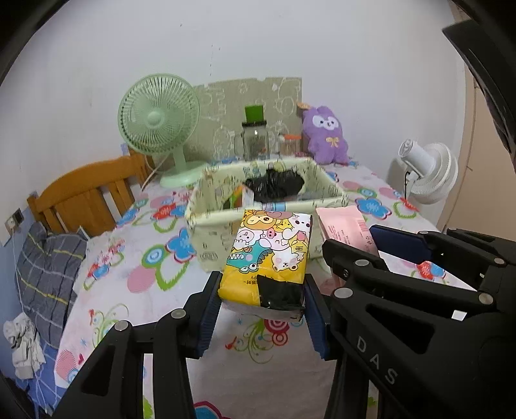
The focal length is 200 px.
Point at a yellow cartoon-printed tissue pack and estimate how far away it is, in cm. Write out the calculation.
Pixel: (269, 255)
Edge pixels: (229, 255), (306, 264)
Span in the image = sqrt((306 - 229)^2 + (264 - 255)^2) = 78 px
Actual span: about 4.5 cm
Depth = focal length * actual span / span in the image = 200 * 4.5 / 78 = 11.5 cm
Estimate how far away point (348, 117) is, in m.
0.622
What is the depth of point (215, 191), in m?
0.347
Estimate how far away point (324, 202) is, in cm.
21.6
